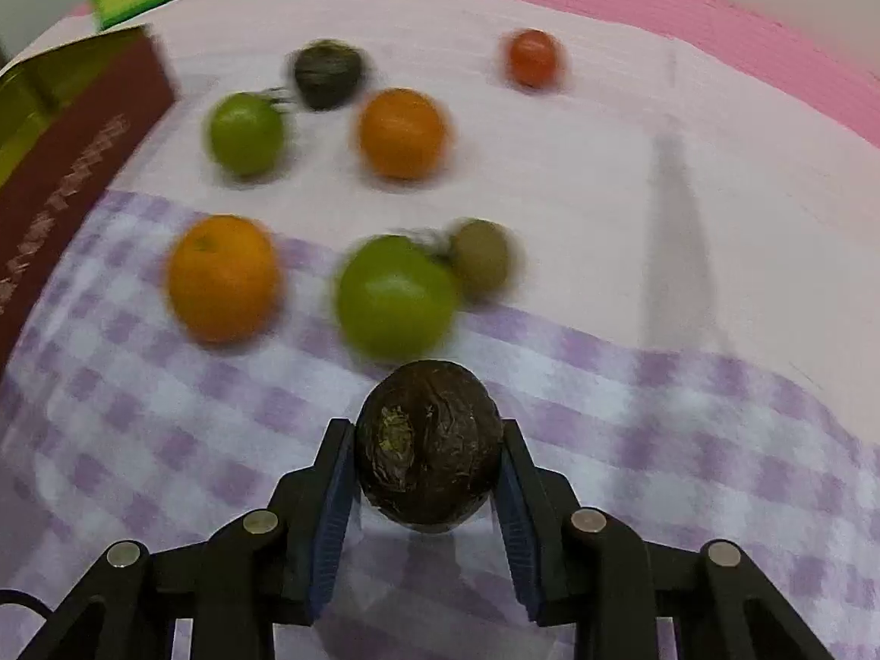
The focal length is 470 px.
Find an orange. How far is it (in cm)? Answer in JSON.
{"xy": [224, 271], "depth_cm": 12.7}
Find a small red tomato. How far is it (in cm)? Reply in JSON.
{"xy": [531, 55], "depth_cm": 19.4}
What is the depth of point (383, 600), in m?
0.107
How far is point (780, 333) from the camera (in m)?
0.132
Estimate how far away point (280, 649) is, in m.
0.099
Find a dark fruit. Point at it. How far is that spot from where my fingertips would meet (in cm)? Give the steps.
Where the fingertips would meet: pixel (426, 441), depth ≈ 12.9 cm
Dark fruit: pixel (430, 428), depth ≈ 10.2 cm
Forward = object depth − fingertip depth = 10.2 − 12.9 = -2.7 cm
Right of the fingertips ≈ 0.1 cm
Down from the fingertips ≈ -1.0 cm
Total distance = √(forward² + right² + down²) = √((-2.7)² + 0.1² + (-1.0)²) = 2.9 cm
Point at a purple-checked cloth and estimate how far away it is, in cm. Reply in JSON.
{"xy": [118, 428], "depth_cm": 13.0}
